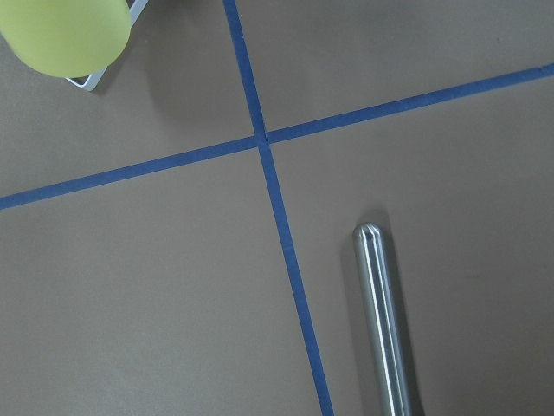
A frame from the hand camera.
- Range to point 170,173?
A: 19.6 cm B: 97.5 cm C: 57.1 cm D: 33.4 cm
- D
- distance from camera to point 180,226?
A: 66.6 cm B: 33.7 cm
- B
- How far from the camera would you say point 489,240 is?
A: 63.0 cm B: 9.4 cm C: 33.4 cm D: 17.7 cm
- C
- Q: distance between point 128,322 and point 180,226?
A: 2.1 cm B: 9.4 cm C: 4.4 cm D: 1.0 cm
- B
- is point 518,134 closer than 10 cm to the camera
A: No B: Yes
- A
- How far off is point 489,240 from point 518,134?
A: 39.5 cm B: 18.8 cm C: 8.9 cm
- C
